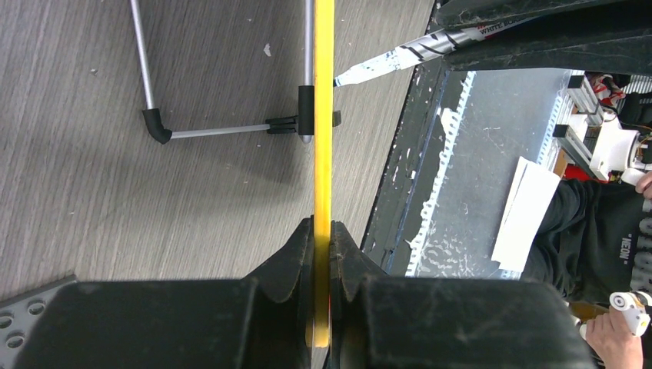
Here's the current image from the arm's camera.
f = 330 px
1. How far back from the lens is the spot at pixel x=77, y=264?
roughly 23.1 centimeters
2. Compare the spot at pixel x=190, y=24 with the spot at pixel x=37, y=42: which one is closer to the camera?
the spot at pixel x=37, y=42
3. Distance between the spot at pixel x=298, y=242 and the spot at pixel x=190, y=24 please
roughly 21.3 centimeters
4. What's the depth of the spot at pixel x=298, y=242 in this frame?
roughly 11.1 centimeters
